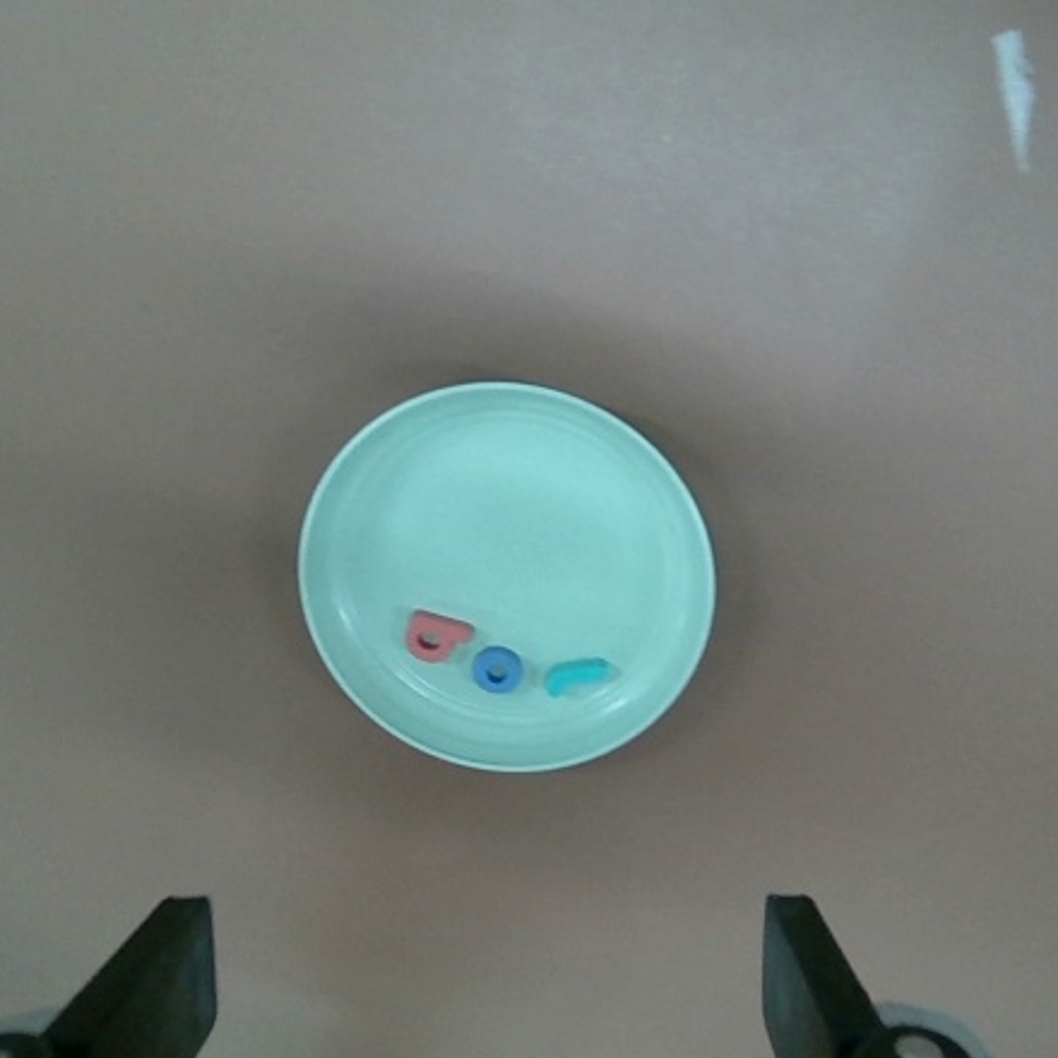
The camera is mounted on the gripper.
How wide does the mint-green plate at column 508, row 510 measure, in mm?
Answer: 198 mm
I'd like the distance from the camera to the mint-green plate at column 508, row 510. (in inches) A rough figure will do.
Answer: 18 in
